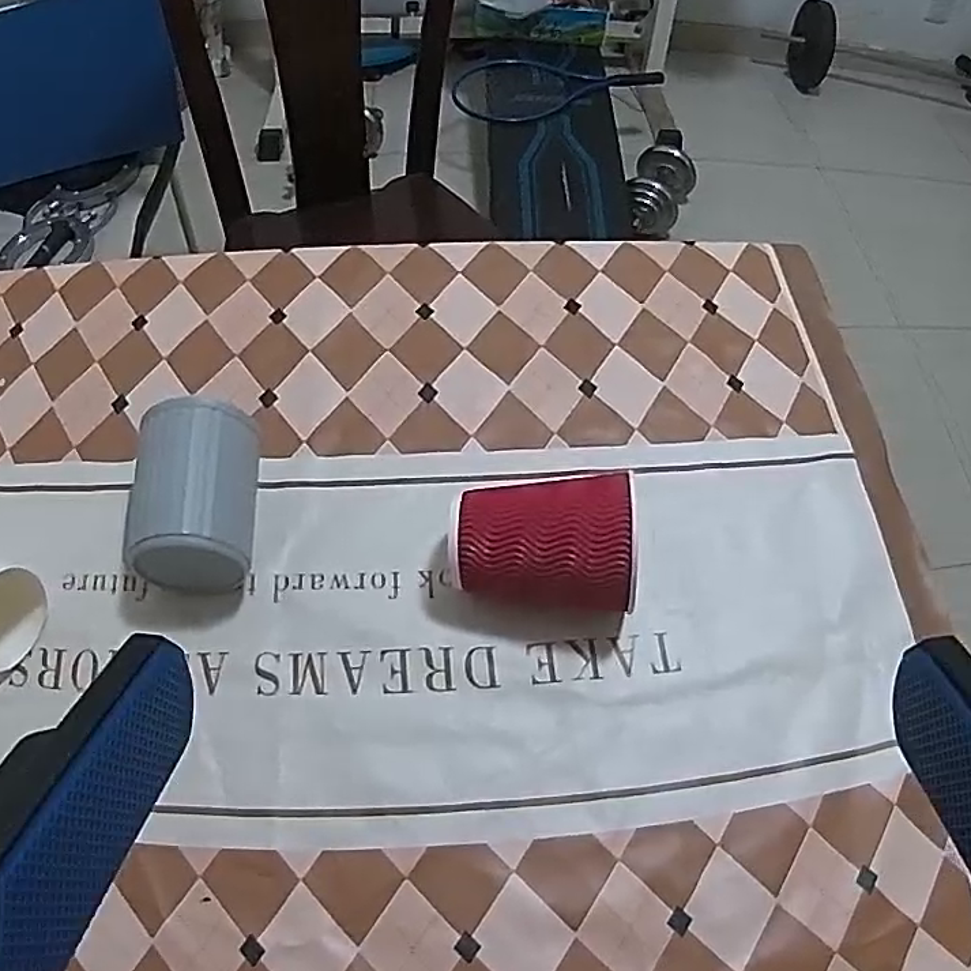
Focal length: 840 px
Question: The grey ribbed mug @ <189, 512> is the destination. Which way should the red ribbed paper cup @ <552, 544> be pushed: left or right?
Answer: Left

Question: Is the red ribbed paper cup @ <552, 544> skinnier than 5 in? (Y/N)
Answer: Y

